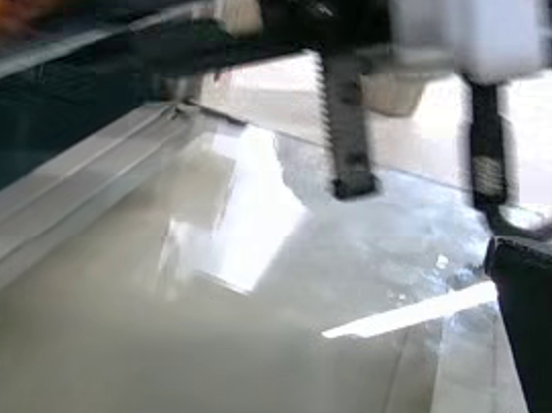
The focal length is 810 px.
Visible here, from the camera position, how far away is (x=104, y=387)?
22.9cm

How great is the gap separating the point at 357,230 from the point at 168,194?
0.289 feet

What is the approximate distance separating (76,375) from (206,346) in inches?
1.86

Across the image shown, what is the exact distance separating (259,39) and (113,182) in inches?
3.31

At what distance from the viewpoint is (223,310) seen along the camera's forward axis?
280 mm

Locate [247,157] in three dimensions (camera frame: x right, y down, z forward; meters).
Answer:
(-0.015, -0.024, 0.402)

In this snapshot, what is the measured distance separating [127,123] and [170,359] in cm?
15.2

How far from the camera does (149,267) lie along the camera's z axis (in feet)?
0.944

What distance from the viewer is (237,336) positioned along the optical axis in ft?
0.887

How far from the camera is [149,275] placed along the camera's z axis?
0.283 m

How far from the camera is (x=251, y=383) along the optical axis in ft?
0.821

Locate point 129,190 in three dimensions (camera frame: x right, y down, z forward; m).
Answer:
(-0.060, -0.007, 0.321)

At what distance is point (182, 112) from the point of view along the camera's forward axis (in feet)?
1.333

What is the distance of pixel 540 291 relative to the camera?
3.68 inches

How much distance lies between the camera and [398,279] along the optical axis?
33.6 centimetres

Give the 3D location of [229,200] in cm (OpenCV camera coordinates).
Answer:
(-2.1, -0.3, 35.4)
